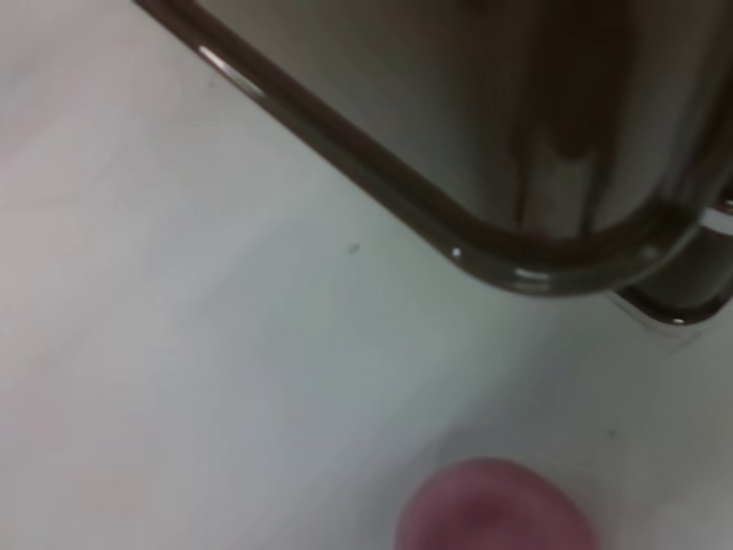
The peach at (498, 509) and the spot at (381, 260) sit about 4 inches from each other.
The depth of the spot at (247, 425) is 12 inches.
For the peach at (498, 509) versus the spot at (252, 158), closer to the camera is the peach at (498, 509).
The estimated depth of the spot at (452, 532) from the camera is 10 inches.
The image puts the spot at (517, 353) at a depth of 11 inches.
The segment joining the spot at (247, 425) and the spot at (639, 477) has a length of 6 inches.
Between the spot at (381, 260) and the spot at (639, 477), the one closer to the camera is the spot at (639, 477).
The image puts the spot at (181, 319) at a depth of 12 inches.
